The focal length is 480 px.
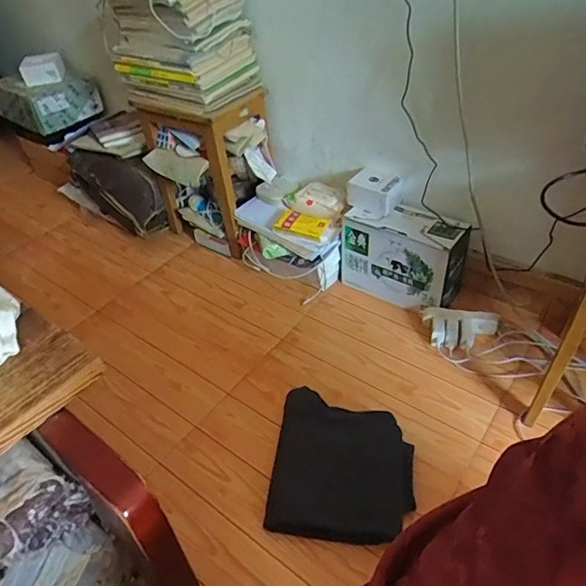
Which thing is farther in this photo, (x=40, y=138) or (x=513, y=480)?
(x=40, y=138)

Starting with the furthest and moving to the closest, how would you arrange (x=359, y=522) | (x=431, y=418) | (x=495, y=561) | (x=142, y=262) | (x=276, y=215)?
(x=142, y=262)
(x=276, y=215)
(x=431, y=418)
(x=359, y=522)
(x=495, y=561)

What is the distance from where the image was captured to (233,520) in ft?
2.82

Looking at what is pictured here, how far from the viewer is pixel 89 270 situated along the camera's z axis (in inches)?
55.94

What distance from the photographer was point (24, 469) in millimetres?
441

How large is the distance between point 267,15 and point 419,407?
1015 millimetres

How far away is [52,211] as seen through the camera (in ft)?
5.54

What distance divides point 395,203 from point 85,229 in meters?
1.03

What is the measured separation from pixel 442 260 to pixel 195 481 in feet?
2.27

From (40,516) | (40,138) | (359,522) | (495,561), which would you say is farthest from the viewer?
(40,138)

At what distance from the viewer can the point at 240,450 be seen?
0.96 metres

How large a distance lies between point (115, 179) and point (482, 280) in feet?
3.44

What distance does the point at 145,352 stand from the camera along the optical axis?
117.2 centimetres

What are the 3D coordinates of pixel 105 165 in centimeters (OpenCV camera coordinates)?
(-55.6, -37.7, 141.2)

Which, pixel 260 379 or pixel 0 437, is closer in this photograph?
pixel 0 437

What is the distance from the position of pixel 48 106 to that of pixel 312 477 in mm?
1448

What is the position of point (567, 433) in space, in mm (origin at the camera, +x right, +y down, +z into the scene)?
(117, 60, 204)

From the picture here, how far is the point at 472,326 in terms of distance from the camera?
112.7cm

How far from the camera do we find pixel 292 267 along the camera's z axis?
1239mm

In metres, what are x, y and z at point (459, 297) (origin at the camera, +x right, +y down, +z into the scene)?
(0.409, 0.011, 1.183)

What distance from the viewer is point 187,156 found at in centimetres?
125.9

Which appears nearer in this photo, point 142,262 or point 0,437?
point 0,437

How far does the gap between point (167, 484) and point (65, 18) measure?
1.58 m
